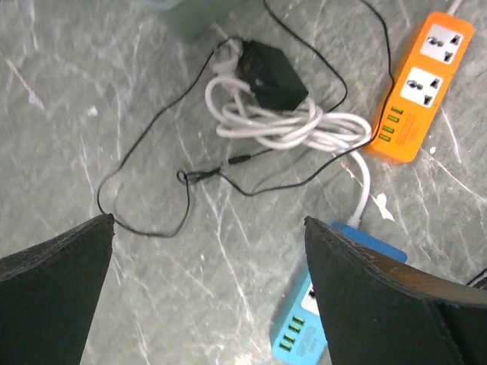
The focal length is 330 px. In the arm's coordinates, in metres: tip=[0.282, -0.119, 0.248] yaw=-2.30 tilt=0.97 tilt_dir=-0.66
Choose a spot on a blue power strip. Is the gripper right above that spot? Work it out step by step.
Blue power strip: at (297, 336)
Where the gripper would land: (235, 215)
Offset right in the picture: about 0.067 m
Offset up in the picture: about -0.125 m
Picture right, in the arm's axes = (cos(yaw), sin(yaw)) = (cos(-2.30), sin(-2.30)) = (-0.666, -0.746)
Picture up, in the arm's axes = (-sin(yaw), cos(yaw)) = (0.746, -0.666)
Move = offset right * picture right + offset up * picture up = 0.067 * (-0.666, -0.746) + (-0.125) * (0.746, -0.666) = (-0.138, 0.033) m
Target = tip + move = (0.282, -0.119) + (-0.138, 0.033) = (0.144, -0.086) m
Length of the move = sqrt((-0.138)^2 + 0.033^2) = 0.142 m
Lined up (within 0.02 m)? 0.142 >= 0.02, so no
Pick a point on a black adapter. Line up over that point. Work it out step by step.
Black adapter: at (265, 70)
Where the gripper would land: (235, 215)
Offset right in the picture: about 0.032 m
Offset up in the picture: about 0.145 m
Picture right, in the arm's axes = (cos(yaw), sin(yaw)) = (cos(-2.30), sin(-2.30)) = (-0.666, -0.746)
Picture up, in the arm's axes = (-sin(yaw), cos(yaw)) = (0.746, -0.666)
Move = offset right * picture right + offset up * picture up = 0.032 * (-0.666, -0.746) + 0.145 * (0.746, -0.666) = (0.087, -0.120) m
Target = tip + move = (0.282, -0.119) + (0.087, -0.120) = (0.369, -0.239) m
Length of the move = sqrt(0.087^2 + (-0.120)^2) = 0.148 m
Lined up to begin with (within 0.02 m)? 0.148 >= 0.02, so no
